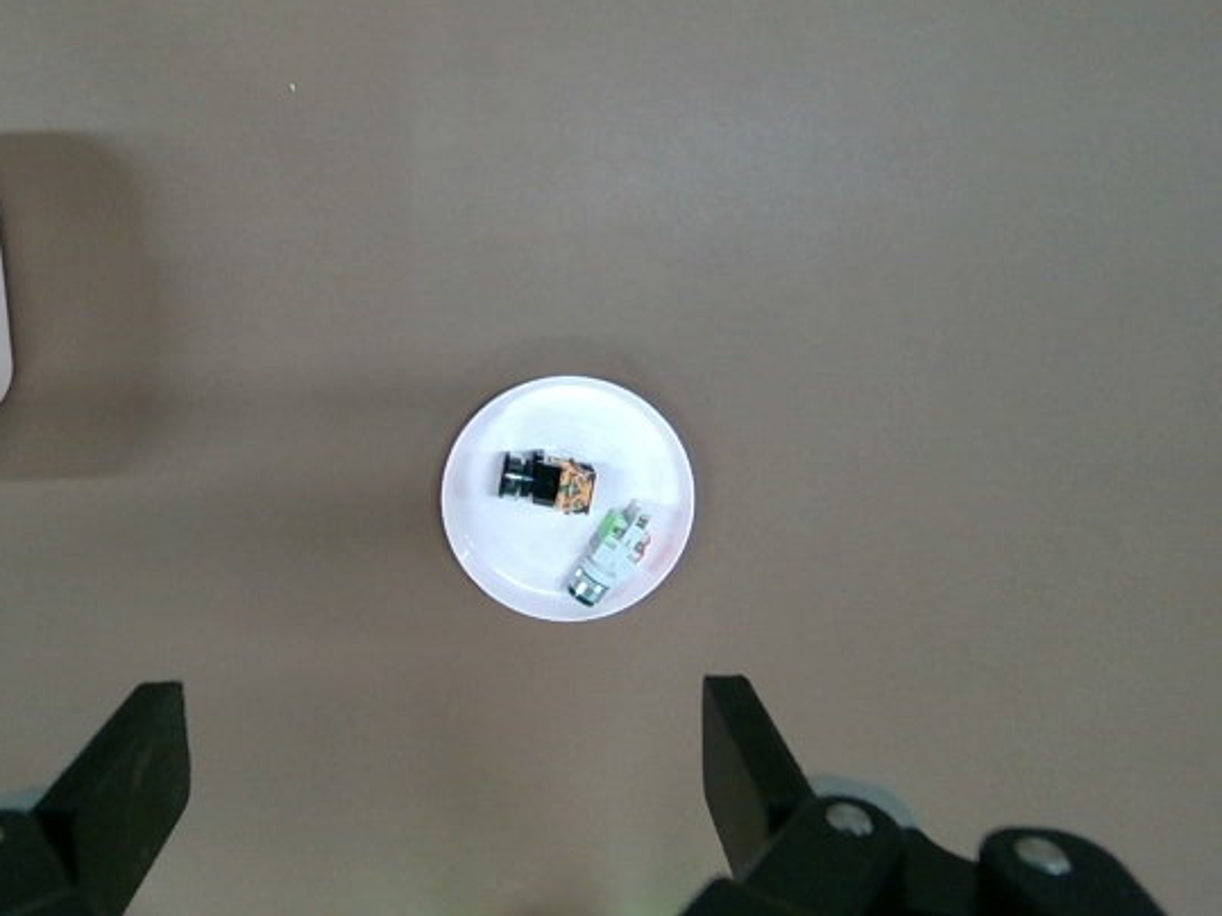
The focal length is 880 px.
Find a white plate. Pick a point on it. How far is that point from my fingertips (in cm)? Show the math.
Where the fingertips would meet: pixel (444, 694), depth ≈ 16.4 cm
White plate: pixel (520, 547), depth ≈ 65.9 cm
Forward = object depth − fingertip depth = 65.9 − 16.4 = 49.5 cm
Right of the fingertips ≈ 2.5 cm
Down from the fingertips ≈ 6.9 cm
Distance = √(forward² + right² + down²) = √(49.5² + 2.5² + 6.9²) = 50.0 cm
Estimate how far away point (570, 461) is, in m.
0.648
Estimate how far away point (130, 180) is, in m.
0.635
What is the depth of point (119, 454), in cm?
66.5
